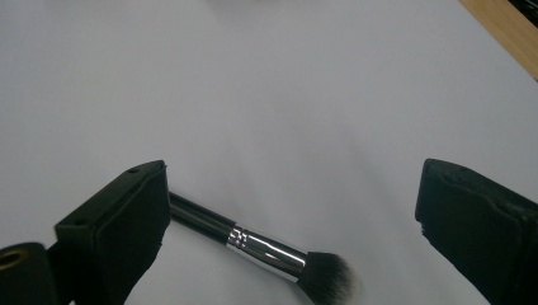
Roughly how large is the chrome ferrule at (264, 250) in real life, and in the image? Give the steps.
True span ≈ 5.0 cm
Edges: (230, 233), (302, 269)
Span in pixels = sqrt((302 - 230)^2 + (269 - 233)^2) = 80 px
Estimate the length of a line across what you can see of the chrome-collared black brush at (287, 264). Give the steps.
True span ≈ 10.4 cm
Edges: (193, 229), (350, 288)
Span in pixels = sqrt((350 - 193)^2 + (288 - 229)^2) = 168 px
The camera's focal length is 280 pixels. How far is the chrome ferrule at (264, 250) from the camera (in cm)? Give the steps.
Distance from the camera = focal length * true span / span in pixels = 280 * 5.0 / 80 = 17.5 cm
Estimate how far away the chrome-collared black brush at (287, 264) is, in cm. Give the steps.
Distance from the camera = focal length * true span / span in pixels = 280 * 10.4 / 168 = 17.3 cm
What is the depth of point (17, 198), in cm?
18.9
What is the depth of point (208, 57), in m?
0.250
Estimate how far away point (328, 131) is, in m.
0.232
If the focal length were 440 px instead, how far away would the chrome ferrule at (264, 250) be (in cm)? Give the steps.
Distance from the camera = focal length * true span / span in pixels = 440 * 5.0 / 80 = 27.5 cm
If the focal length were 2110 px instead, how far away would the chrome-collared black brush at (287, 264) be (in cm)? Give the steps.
Distance from the camera = focal length * true span / span in pixels = 2110 * 10.4 / 168 = 130.6 cm
